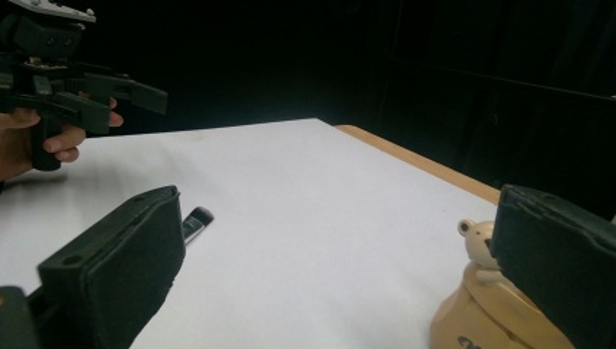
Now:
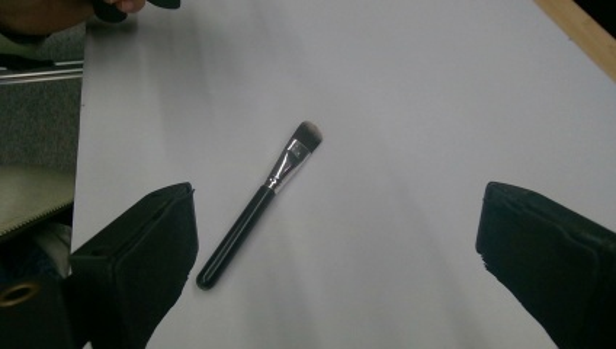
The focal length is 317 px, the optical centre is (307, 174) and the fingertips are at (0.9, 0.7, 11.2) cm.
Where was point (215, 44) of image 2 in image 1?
[134, 181]
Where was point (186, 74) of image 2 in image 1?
[108, 199]
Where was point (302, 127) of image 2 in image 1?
[196, 209]
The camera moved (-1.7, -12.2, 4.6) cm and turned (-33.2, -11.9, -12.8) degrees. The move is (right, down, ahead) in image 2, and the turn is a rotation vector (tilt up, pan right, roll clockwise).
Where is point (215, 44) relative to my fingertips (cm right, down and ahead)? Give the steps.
In image 1: (134, 181)
Lens distortion: small
Without the rotation = (134, 181) rotated by (33.2, 11.9, 12.8) degrees = (212, -52)
Parallax in y = -52 - 44 = -96 px
Pixels from centre = -52 - 174 = -226 px
Depth = (focal length × move down - pixels from centre × move ahead) / parallax = (317 × (-12.2) - (-226) × 4.6) / (-96) = (-3867.4 - (-1039.6)) / (-96) = -2827.8 / (-96) = 29.5 cm
Right of the camera = (x - centre x) × depth / focal length = (215 - 307) × 29.5 / 317 = -8.6 cm
Down from the camera = (y - centre y) × depth / focal length = (44 - 174) × 29.5 / 317 = -12.1 cm
Offset = (right, down, depth) - fingertips = (-8.6, -12.1, 29.5) - (0.9, 0.7, 11.2) = (-9.5, -12.8, 18.3) cm
If I closed now, would that point be between the fingertips? no
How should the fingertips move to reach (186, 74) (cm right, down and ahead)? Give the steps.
In image 1: (108, 199)
Lens distortion: small
Without the rotation = (108, 199) rotated by (33.2, 11.9, 12.8) degrees = (187, -34)
Parallax in y = -34 - 74 = -108 px
Pixels from centre = -34 - 174 = -208 px
Depth = (focal length × move down - pixels from centre × move ahead) / parallax = (317 × (-12.2) - (-208) × 4.6) / (-108) = (-3867.4 - (-956.8)) / (-108) = -2910.6 / (-108) = 26.9 cm
Right of the camera = (x - centre x) × depth / focal length = (186 - 307) × 26.9 / 317 = -10.3 cm
Down from the camera = (y - centre y) × depth / focal length = (74 - 174) × 26.9 / 317 = -8.5 cm
Offset = (right, down, depth) - fingertips = (-10.3, -8.5, 26.9) - (0.9, 0.7, 11.2) = (-11.2, -9.2, 15.7) cm
If I closed now, would that point be between the fingertips? no
